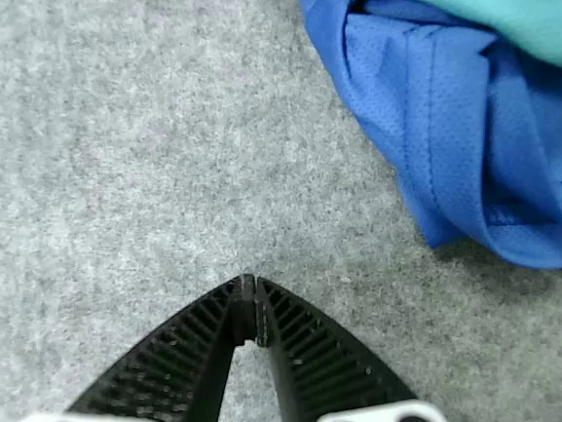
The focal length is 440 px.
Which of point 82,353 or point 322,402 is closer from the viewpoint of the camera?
point 322,402

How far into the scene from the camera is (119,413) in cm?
7.8

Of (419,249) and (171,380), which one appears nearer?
(171,380)

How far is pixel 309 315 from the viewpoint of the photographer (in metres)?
0.108

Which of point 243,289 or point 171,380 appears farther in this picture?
point 243,289

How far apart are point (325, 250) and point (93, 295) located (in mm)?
73

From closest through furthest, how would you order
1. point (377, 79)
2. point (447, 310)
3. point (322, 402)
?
1. point (322, 402)
2. point (377, 79)
3. point (447, 310)

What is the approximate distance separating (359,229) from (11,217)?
0.365ft

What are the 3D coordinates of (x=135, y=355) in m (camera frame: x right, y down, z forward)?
(-0.031, 0.030, 0.093)

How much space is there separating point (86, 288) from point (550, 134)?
0.462 feet

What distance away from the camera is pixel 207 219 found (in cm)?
13.6

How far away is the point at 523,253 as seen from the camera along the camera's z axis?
109 mm

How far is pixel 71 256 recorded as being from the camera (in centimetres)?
13.9

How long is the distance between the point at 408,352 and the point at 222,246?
0.204 feet

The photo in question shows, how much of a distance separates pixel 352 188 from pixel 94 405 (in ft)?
0.288

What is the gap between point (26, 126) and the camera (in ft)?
0.474

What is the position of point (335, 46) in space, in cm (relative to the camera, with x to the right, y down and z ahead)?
(1.3, -4.0, 11.0)

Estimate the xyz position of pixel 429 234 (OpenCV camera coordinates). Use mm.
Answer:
(40, 6, 120)

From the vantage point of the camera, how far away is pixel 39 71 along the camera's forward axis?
14.6cm

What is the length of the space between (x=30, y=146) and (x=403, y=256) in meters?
0.123

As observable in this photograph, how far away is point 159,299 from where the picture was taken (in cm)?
13.6

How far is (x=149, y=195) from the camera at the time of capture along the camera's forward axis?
13.9cm

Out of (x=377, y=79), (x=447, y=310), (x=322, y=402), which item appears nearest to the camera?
(x=322, y=402)
